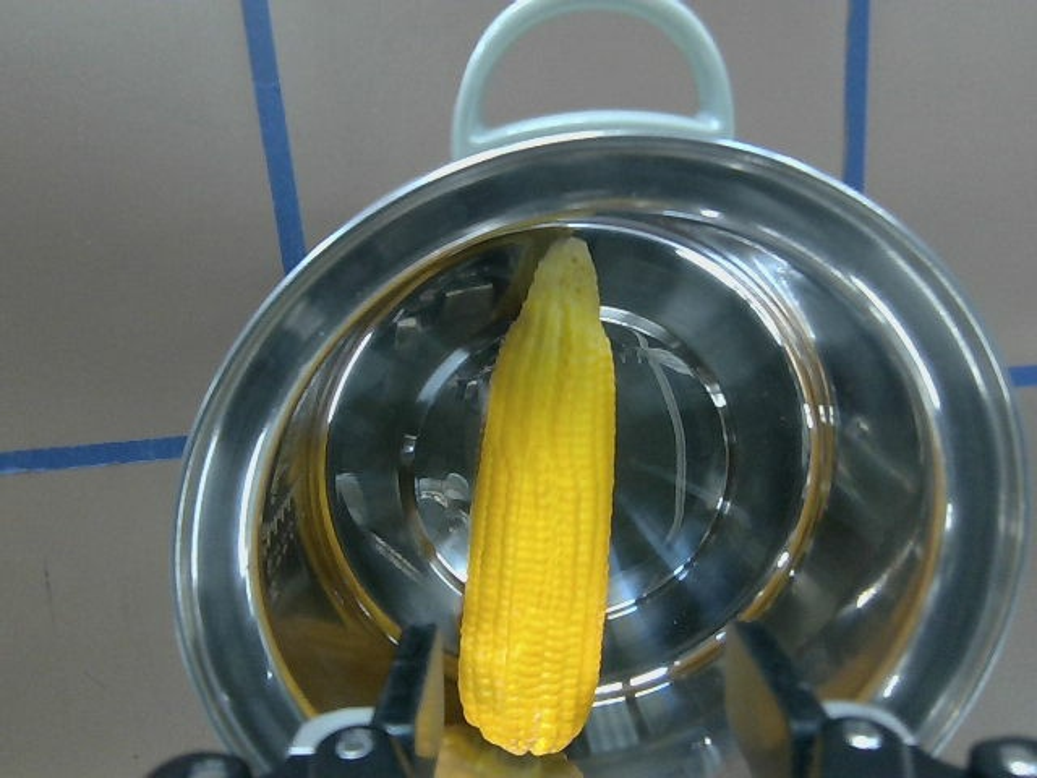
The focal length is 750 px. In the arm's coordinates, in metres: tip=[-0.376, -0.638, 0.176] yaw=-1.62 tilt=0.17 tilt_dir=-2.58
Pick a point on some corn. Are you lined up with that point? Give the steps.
Corn: at (541, 506)
Where the gripper would land: (534, 504)
Offset right in the picture ≈ 0.002 m
Offset up in the picture ≈ -0.001 m
Picture right, in the arm's axes = (cos(yaw), sin(yaw)) = (cos(-1.62), sin(-1.62)) = (-0.049, -0.999)
Picture up, in the arm's axes = (-sin(yaw), cos(yaw)) = (0.999, -0.049)
Move = offset right * picture right + offset up * picture up = 0.002 * (-0.049, -0.999) + (-0.001) * (0.999, -0.049) = (-0.001, -0.002) m
Goal = tip + move = (-0.376, -0.638) + (-0.001, -0.002) = (-0.377, -0.640) m
Length of the move = sqrt((-0.001)^2 + (-0.002)^2) = 0.002 m
Lined up (within 0.02 m)? 0.002 < 0.02, so yes
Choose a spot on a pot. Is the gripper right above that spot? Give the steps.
Pot: at (822, 487)
Where the gripper would land: (534, 504)
Offset right in the picture ≈ 0.110 m
Offset up in the picture ≈ -0.008 m (measured parallel to the ground, though from here the point appears above the landing spot)
Picture right, in the arm's axes = (cos(yaw), sin(yaw)) = (cos(-1.62), sin(-1.62)) = (-0.049, -0.999)
Picture up, in the arm's axes = (-sin(yaw), cos(yaw)) = (0.999, -0.049)
Move = offset right * picture right + offset up * picture up = 0.110 * (-0.049, -0.999) + (-0.008) * (0.999, -0.049) = (-0.013, -0.109) m
Goal = tip + move = (-0.376, -0.638) + (-0.013, -0.109) = (-0.389, -0.747) m
Length of the move = sqrt((-0.013)^2 + (-0.109)^2) = 0.110 m
Lined up (within 0.02 m)? 0.110 >= 0.02, so no
